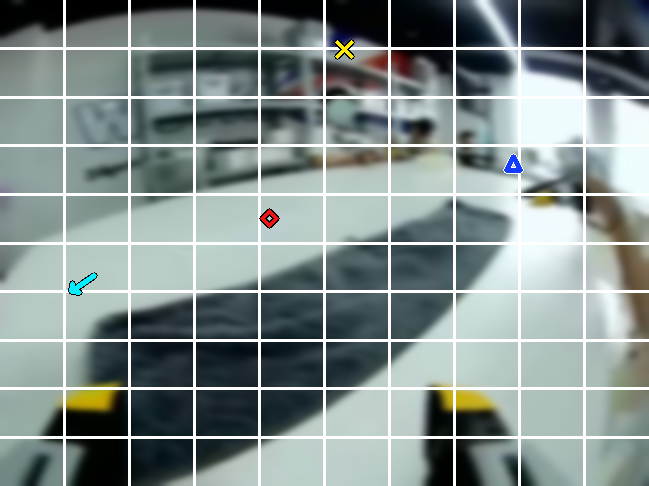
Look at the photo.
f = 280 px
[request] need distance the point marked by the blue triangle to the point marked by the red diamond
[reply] About 3.44 m.
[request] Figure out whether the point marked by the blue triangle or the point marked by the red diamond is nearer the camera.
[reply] The point marked by the red diamond.
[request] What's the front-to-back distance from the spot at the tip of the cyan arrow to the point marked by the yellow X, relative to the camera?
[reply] About 3.16 m.
